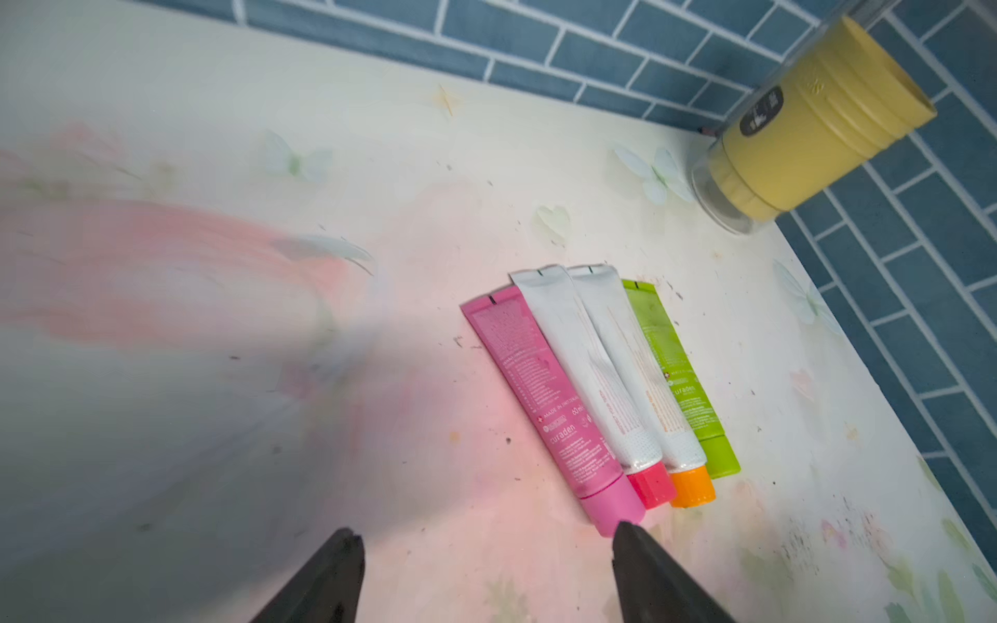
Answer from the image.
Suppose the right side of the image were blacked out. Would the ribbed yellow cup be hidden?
yes
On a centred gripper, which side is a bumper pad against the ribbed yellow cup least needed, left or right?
left
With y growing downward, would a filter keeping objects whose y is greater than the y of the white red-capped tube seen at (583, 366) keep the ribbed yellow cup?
no
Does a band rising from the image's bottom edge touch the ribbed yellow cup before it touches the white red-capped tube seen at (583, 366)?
no
